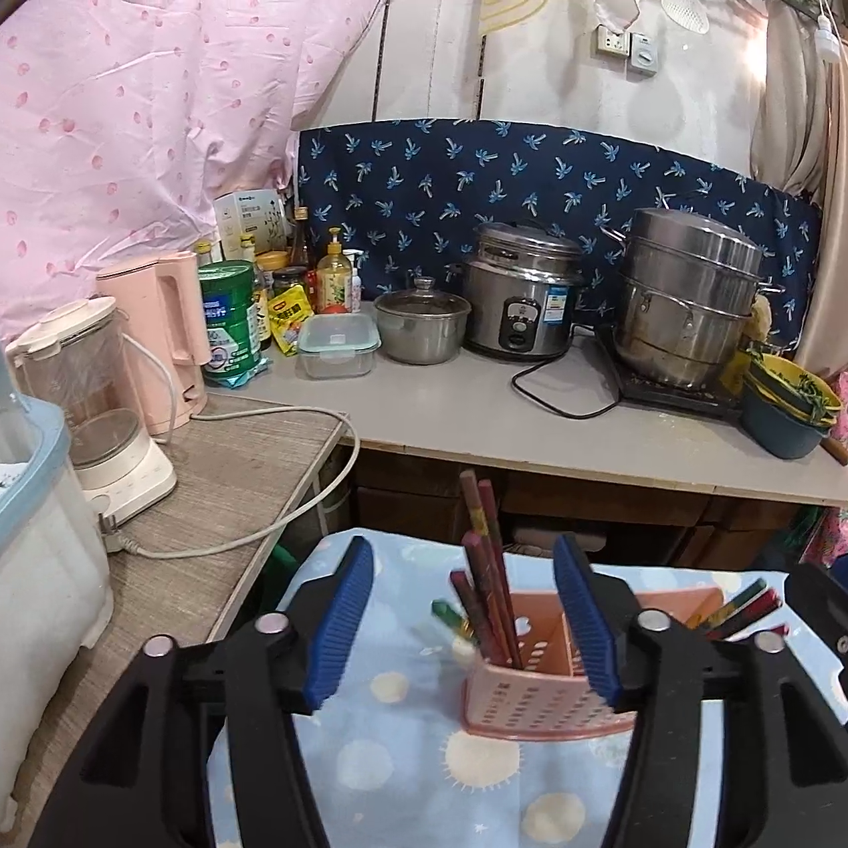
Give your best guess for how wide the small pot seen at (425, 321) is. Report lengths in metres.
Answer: 0.169 metres.
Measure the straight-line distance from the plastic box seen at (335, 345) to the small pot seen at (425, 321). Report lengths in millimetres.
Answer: 168 millimetres.
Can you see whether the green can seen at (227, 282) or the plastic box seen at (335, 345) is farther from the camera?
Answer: The plastic box.
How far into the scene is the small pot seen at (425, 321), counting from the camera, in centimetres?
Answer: 72.5 centimetres.
